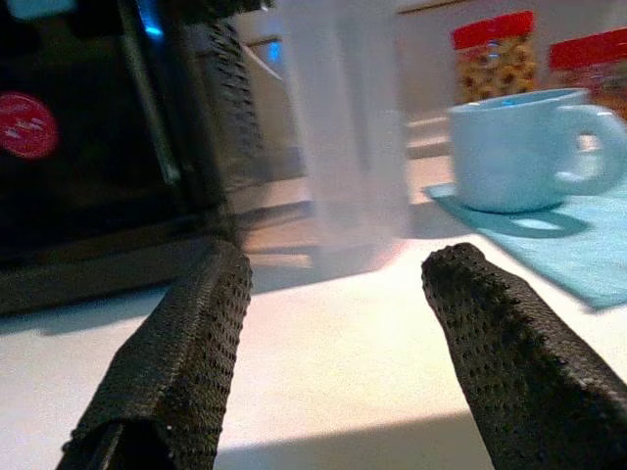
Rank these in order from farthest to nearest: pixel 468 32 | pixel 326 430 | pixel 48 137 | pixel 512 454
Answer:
pixel 468 32 → pixel 48 137 → pixel 326 430 → pixel 512 454

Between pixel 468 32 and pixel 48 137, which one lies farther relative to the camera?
pixel 468 32

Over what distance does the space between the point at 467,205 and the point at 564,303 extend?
138 millimetres

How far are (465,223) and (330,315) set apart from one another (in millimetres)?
136

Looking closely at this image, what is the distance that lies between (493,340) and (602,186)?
8.83 inches

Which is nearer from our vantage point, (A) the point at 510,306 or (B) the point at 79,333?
(A) the point at 510,306

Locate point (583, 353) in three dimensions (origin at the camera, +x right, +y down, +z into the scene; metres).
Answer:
(0.042, 0.019, 0.060)

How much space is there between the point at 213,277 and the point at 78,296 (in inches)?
9.55

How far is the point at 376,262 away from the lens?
252 millimetres

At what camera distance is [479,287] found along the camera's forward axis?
0.078 m

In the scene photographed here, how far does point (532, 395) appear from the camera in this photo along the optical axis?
2.46 inches

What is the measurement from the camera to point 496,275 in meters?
0.079

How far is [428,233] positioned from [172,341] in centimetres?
24.0

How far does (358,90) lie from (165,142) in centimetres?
13.6

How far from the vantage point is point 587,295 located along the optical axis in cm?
17.1

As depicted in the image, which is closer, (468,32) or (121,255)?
(121,255)

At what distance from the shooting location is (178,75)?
0.246m

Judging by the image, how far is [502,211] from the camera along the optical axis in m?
0.275

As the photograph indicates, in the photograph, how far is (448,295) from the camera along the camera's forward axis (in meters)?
0.093

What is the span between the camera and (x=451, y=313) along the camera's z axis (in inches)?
3.63

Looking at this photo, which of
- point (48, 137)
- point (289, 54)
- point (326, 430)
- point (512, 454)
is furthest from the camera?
point (48, 137)

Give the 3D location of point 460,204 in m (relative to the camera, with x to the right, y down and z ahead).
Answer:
(0.119, -0.022, 0.313)

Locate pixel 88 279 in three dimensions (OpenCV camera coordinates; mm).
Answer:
(-153, 32, 269)
